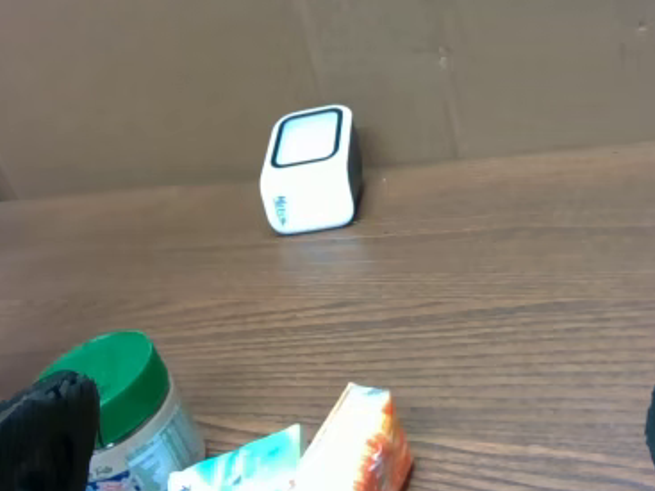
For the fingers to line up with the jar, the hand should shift 11.2 centimeters to the left.
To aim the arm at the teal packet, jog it 6.9 centimeters to the left and 17.5 centimeters down.
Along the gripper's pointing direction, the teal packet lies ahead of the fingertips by 12.3 centimeters.
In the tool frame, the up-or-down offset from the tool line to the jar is 15.8 centimeters down.
